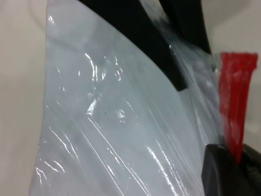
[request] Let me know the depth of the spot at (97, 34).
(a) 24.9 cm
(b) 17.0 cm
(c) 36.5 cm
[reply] (a)
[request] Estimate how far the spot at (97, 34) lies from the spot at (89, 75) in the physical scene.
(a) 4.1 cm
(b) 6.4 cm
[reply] (a)
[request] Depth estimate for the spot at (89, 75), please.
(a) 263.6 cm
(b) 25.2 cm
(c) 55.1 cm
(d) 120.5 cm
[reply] (b)
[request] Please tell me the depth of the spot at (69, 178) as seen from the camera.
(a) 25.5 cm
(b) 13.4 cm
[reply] (a)
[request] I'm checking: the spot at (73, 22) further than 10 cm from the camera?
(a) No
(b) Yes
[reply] (b)
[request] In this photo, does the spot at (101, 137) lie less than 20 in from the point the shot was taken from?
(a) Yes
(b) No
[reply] (a)
